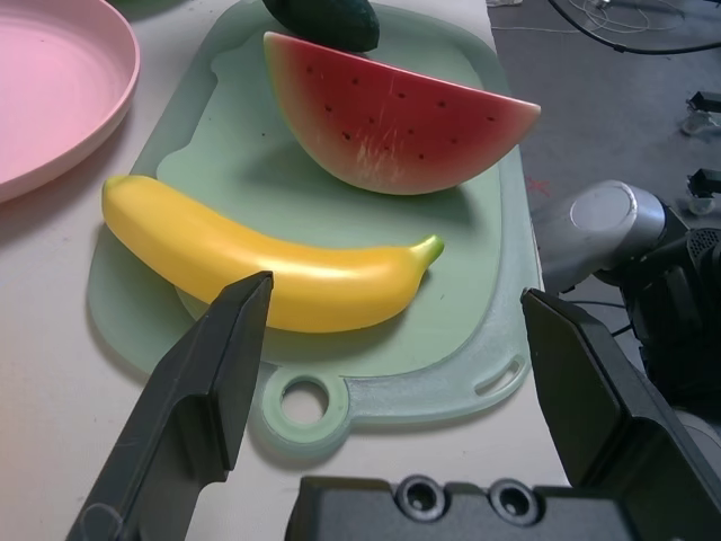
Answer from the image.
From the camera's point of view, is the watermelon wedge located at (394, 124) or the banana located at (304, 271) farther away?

watermelon wedge

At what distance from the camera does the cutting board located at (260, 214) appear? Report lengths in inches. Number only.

8.9

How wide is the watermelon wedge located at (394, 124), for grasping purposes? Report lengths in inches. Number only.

2.4

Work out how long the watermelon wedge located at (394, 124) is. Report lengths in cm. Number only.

11.1

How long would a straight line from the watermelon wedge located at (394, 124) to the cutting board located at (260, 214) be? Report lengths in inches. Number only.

3.2

